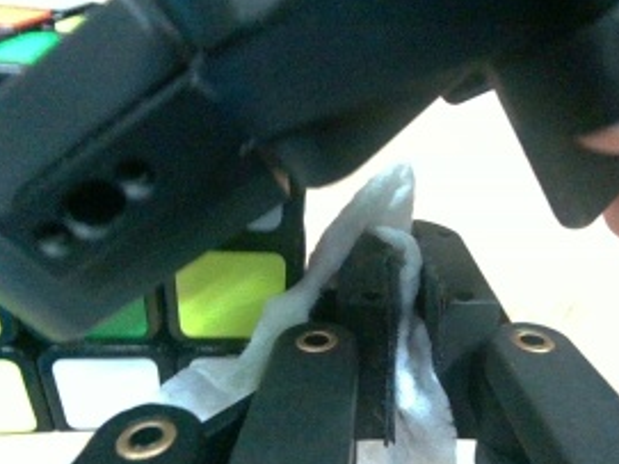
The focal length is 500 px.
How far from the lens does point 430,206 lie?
0.746 ft

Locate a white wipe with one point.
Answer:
[368, 218]

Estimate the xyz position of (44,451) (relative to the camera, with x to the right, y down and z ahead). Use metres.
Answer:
(-0.080, 0.067, 0.155)

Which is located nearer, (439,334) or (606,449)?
(606,449)

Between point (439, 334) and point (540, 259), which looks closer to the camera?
point (439, 334)

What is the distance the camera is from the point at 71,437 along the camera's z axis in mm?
157

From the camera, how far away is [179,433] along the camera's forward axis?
0.222 feet

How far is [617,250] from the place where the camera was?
20.4 centimetres

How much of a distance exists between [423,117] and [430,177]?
0.054m

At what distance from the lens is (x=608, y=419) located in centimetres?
6.2

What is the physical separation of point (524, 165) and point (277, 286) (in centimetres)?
19.0

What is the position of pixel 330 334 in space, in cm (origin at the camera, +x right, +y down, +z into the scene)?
(0.4, 1.8, 8.5)

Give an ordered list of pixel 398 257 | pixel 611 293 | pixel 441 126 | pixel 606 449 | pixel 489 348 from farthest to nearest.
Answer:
pixel 441 126, pixel 611 293, pixel 398 257, pixel 489 348, pixel 606 449

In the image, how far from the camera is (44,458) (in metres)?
0.153

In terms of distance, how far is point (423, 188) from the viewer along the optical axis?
0.237 meters

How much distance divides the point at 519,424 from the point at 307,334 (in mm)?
36

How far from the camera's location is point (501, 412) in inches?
3.13

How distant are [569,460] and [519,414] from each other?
0.013 m
